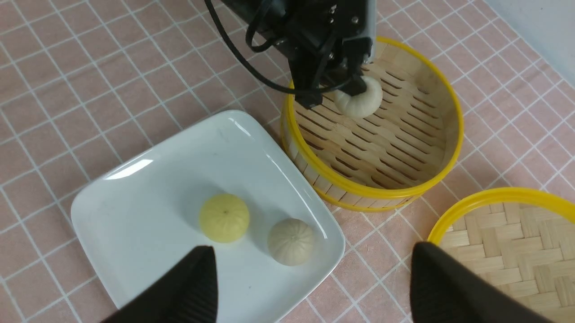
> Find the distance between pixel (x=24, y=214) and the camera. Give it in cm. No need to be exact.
45 cm
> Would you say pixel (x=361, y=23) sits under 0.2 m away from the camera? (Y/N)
N
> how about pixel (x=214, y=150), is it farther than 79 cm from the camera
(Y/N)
N
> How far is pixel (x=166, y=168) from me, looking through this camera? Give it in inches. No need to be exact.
19 in
